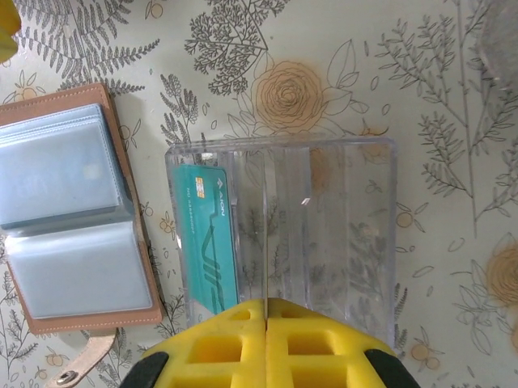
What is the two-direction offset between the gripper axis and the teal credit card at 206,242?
The sideways and vertical offset from the gripper's axis to the teal credit card at 206,242 is 3.1cm left and 2.6cm down.
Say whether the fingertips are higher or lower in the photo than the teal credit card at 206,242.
The fingertips are lower in the photo.
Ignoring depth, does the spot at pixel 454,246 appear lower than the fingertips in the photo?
No.
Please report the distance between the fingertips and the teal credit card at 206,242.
Right now, the teal credit card at 206,242 is 8.7cm from the gripper tips.
